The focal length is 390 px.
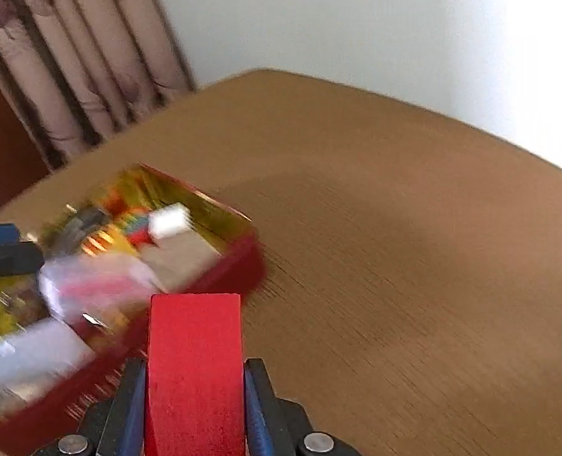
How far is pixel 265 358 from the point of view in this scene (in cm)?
25.5

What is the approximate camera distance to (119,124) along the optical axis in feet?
2.94

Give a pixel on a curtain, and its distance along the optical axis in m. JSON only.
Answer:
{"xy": [46, 3], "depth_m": 0.639}

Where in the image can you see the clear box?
[96, 285]

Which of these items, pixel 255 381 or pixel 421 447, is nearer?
pixel 255 381

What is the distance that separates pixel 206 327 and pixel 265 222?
23.6 cm

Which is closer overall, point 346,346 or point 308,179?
point 346,346

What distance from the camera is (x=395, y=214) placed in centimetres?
33.6

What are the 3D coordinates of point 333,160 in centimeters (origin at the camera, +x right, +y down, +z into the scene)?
(5.6, -7.0, 39.4)

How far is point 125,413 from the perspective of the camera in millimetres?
80

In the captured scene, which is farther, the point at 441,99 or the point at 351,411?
the point at 441,99

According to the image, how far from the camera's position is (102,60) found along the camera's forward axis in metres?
0.79

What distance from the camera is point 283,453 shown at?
7.3 centimetres

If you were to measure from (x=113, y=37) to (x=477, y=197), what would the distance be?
831 mm

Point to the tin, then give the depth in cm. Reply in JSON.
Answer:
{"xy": [228, 266], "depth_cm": 26.3}

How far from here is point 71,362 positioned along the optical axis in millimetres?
196

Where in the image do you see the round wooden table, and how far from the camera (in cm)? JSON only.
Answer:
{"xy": [448, 298], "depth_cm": 27.7}

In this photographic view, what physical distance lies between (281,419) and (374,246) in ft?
0.80

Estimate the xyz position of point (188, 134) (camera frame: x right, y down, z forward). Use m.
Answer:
(-0.124, -0.132, 0.518)

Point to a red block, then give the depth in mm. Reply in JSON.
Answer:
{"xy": [194, 379], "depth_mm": 102}

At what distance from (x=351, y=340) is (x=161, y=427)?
18.9cm

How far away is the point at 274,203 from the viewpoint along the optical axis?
0.36 meters
